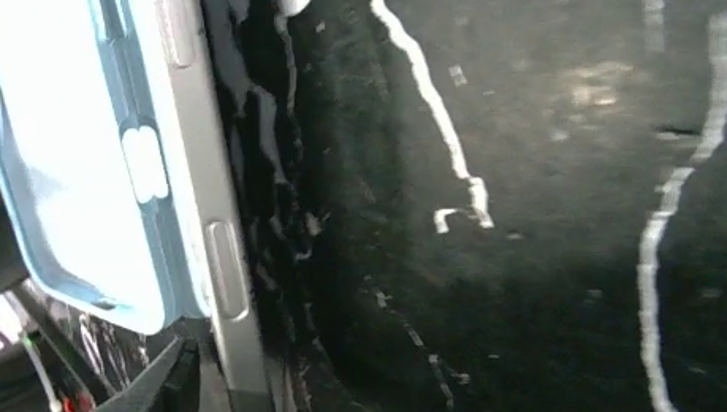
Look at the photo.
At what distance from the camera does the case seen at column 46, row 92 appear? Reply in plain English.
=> About 20.1 centimeters.
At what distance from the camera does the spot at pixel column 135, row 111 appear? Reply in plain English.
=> About 16.1 centimeters.
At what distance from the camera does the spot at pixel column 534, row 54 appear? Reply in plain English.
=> About 8.2 centimeters.
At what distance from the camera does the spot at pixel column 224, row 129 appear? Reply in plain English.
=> About 14.6 centimeters.
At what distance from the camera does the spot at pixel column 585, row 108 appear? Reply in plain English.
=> About 7.9 centimeters.
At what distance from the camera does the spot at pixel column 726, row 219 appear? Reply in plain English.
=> About 7.1 centimeters.
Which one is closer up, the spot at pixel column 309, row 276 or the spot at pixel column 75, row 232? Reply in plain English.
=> The spot at pixel column 309, row 276, I think.
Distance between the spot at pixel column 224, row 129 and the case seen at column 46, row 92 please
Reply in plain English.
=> I get 8.8 centimeters.
